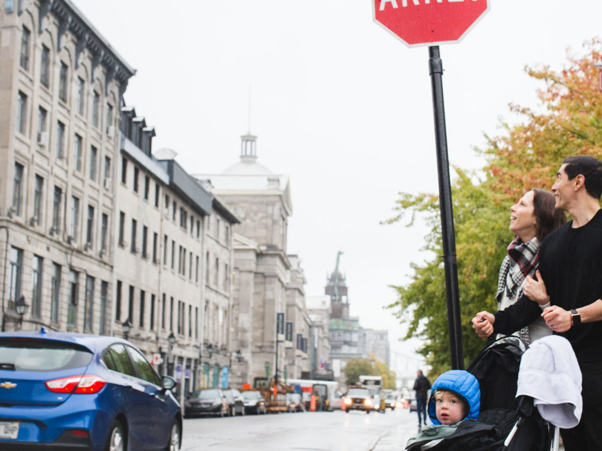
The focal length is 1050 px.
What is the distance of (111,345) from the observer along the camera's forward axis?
11365mm

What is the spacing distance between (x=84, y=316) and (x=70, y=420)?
40.6 metres

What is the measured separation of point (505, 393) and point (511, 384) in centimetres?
5

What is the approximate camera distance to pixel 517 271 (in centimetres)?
551

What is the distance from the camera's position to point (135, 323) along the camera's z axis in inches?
2322

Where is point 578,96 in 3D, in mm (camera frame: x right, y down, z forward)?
(5936, -2761, 22584)

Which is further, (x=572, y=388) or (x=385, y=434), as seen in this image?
(x=385, y=434)

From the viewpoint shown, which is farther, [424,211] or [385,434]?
[424,211]

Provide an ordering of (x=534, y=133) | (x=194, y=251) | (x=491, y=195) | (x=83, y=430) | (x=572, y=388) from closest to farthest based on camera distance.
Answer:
(x=572, y=388) < (x=83, y=430) < (x=534, y=133) < (x=491, y=195) < (x=194, y=251)

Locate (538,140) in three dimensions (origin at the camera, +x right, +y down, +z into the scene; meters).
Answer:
(5.07, -1.83, 22.57)

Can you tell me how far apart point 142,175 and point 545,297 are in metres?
56.6

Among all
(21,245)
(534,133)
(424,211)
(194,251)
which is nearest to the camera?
(534,133)

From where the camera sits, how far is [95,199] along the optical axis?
170 feet

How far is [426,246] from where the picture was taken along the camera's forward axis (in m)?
36.0

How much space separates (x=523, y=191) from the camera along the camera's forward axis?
22668mm

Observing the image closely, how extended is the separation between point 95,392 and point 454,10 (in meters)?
6.36

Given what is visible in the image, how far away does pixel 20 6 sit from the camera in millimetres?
42588

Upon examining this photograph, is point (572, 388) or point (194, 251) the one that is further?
point (194, 251)

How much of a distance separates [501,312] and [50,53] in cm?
4310

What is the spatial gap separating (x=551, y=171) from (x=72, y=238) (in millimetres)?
30166

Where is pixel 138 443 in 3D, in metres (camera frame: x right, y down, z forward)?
(-1.80, 2.42, 11.65)

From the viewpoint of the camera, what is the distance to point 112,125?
2147 inches

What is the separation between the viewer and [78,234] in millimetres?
49329
